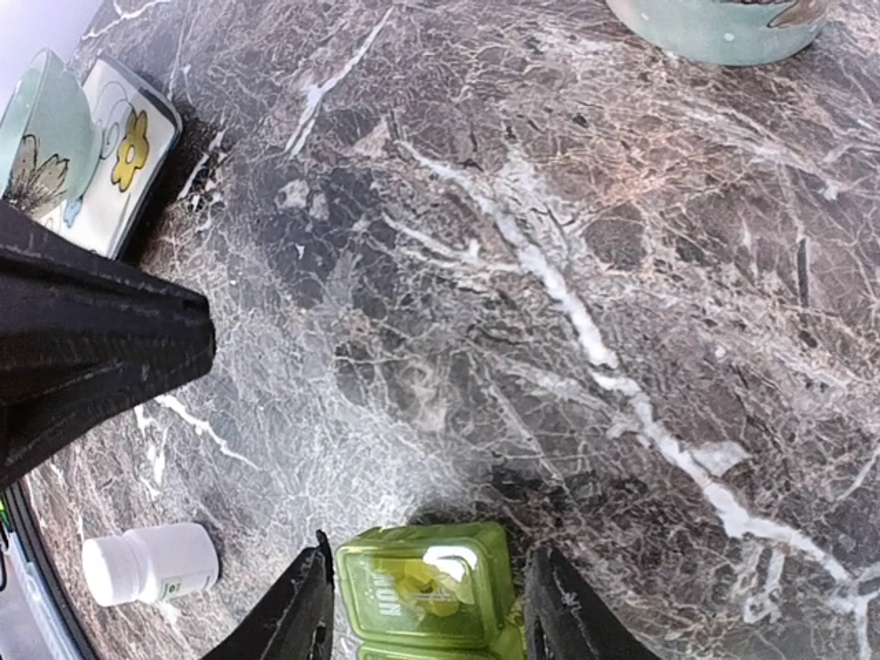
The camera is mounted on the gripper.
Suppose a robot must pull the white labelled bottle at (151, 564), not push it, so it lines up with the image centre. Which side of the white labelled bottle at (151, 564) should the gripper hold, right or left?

right

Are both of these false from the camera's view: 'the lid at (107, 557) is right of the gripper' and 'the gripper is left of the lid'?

yes

